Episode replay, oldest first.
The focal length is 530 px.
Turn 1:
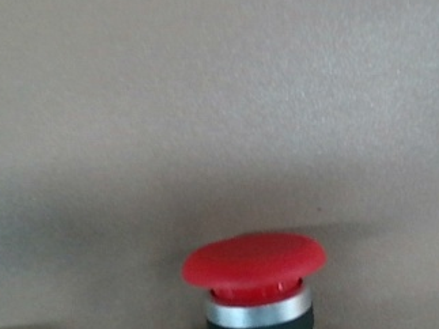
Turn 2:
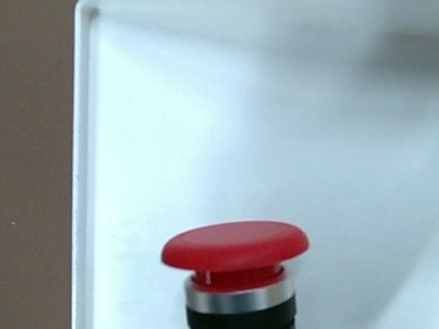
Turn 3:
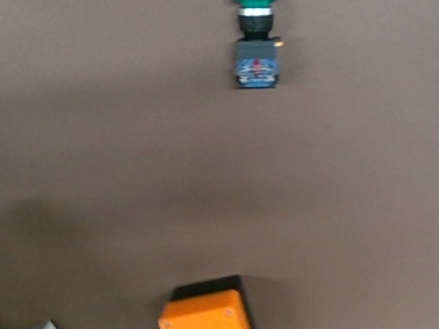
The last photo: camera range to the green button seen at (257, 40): 44.6cm.
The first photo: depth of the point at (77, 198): 16.8cm.
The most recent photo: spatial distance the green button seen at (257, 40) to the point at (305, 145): 10.5cm.
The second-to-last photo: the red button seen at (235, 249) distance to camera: 13.7cm.
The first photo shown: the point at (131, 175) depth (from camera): 16.7cm.
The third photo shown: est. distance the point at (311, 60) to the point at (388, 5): 7.9cm.
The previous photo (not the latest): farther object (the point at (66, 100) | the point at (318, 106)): The point at (66, 100).
